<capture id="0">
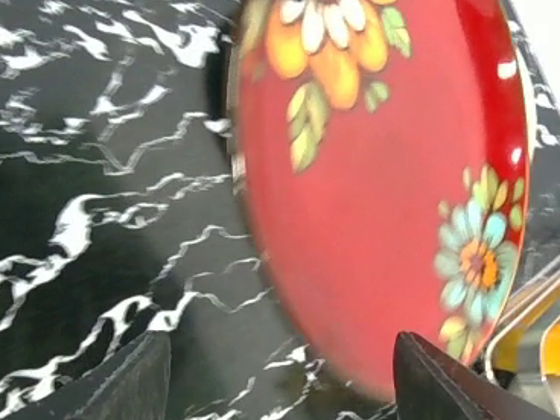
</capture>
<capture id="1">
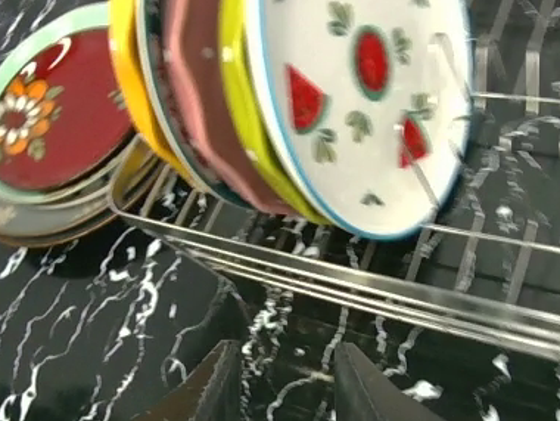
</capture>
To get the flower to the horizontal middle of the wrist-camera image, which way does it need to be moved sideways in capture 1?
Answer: right
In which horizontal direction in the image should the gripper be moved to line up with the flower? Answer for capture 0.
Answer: right
